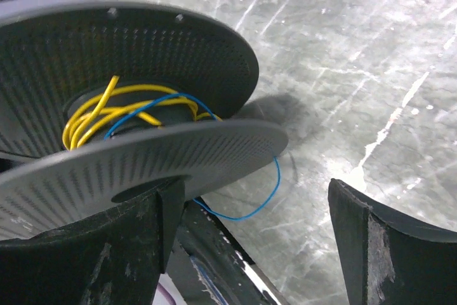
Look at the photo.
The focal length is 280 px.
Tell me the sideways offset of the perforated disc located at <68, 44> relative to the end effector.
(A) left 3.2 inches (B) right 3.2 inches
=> A
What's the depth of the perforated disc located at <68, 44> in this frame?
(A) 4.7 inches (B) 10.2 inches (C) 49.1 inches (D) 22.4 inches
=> A
